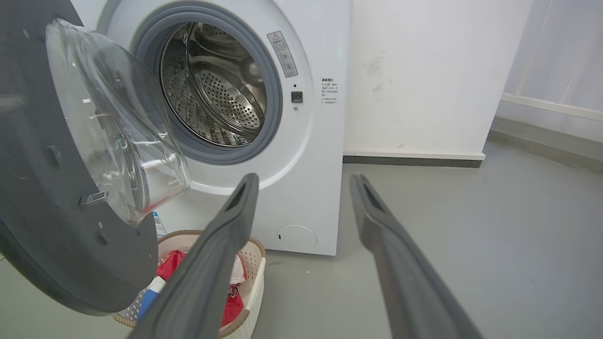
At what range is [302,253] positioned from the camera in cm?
71.8

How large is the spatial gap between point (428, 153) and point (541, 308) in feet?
2.253

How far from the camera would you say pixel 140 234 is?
274 millimetres

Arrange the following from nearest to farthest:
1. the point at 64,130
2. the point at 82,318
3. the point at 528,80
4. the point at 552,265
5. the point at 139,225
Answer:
the point at 64,130 → the point at 139,225 → the point at 82,318 → the point at 552,265 → the point at 528,80

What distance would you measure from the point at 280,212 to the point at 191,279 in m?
0.554

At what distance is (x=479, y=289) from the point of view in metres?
0.592

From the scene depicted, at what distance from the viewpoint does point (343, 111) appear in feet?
1.465

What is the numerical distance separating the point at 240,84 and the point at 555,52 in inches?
64.13

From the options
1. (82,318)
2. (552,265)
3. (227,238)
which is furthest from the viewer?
(552,265)

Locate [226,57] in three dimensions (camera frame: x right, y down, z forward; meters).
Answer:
(-0.251, -0.377, 0.800)

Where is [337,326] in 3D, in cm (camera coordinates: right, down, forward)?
(9.0, 37.4, 53.7)

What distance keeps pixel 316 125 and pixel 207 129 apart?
50.5cm

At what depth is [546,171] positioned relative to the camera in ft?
3.336

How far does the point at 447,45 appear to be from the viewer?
863mm

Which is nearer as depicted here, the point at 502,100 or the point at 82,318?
the point at 82,318

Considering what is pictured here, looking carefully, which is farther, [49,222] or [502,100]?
[502,100]

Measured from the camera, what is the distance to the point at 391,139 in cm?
107.0

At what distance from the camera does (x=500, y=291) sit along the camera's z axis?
583 mm

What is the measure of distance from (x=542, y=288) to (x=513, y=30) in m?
0.867

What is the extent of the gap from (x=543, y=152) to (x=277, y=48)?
153.4 centimetres

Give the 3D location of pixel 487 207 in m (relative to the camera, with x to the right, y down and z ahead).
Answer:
(0.708, 0.152, 0.852)

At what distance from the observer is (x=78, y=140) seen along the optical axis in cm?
20.3

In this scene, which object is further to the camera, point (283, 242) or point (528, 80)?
point (528, 80)
